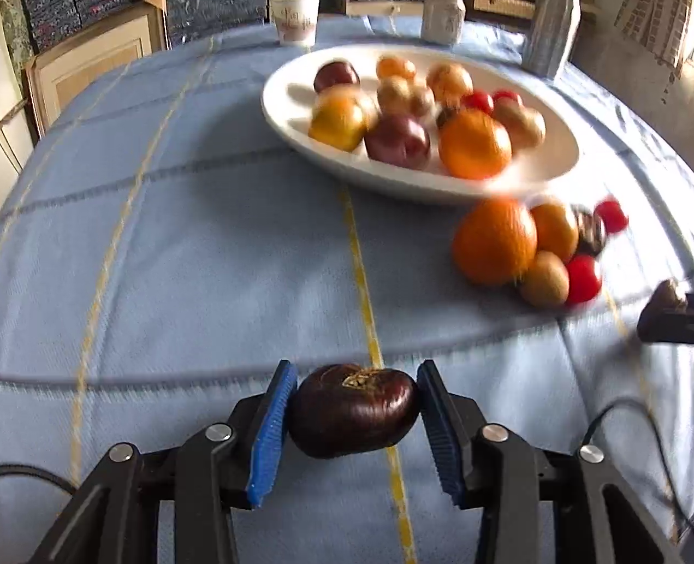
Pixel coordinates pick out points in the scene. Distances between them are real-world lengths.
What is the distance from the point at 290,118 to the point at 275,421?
218 mm

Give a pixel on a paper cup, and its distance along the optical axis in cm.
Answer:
(296, 17), 35.7 cm

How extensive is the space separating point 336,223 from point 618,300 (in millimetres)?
191

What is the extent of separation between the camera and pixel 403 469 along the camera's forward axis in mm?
121

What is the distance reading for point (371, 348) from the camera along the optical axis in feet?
0.50

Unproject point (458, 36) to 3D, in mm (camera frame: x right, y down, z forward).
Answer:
(173, -391, 406)

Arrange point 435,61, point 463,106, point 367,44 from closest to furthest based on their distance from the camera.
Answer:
point 463,106 < point 435,61 < point 367,44

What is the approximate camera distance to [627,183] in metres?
0.24

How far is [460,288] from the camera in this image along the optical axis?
17.0 cm

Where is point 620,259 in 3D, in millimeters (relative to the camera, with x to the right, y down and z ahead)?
(200, -18, 186)

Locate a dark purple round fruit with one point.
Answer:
[353,409]

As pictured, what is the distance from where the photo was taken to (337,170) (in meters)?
0.18

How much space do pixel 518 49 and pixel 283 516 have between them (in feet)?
2.39

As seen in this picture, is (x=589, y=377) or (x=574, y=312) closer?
(x=589, y=377)

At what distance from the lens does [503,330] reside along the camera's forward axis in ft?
0.51

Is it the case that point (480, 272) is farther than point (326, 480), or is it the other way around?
point (480, 272)

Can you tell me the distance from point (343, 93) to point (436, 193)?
10.9 cm

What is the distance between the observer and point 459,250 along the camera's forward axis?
0.15m

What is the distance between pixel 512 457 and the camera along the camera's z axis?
0.06m
